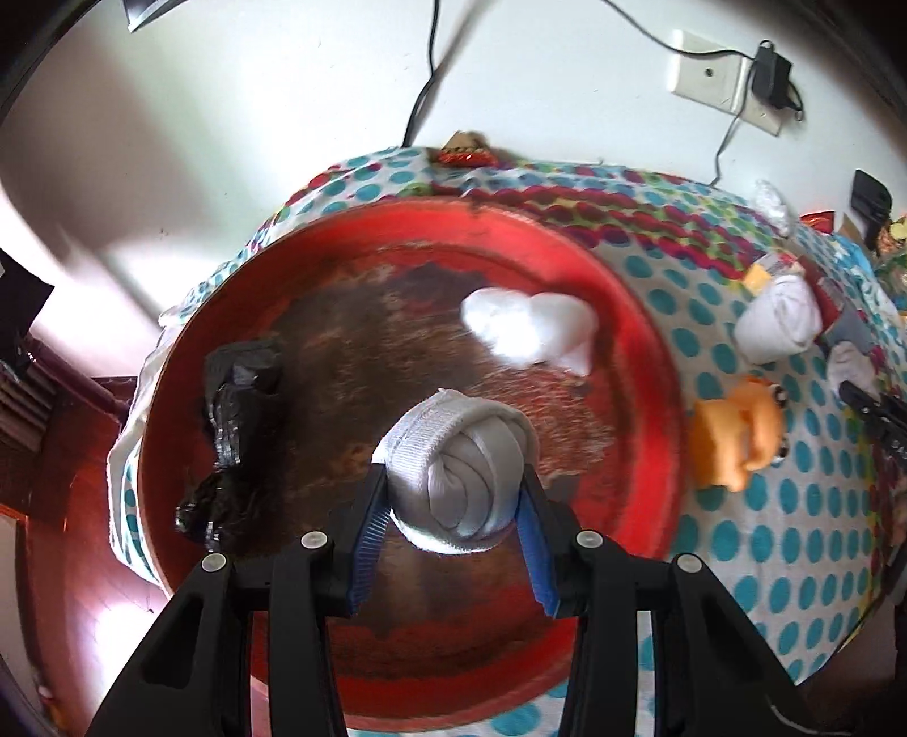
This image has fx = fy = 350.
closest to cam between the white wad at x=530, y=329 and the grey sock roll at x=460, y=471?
The grey sock roll
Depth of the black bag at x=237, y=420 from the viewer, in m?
0.162 meters
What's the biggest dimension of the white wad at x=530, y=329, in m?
0.075 meters
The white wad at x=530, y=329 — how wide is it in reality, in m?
0.039 meters
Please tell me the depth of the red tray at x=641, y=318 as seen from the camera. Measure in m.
0.167 meters
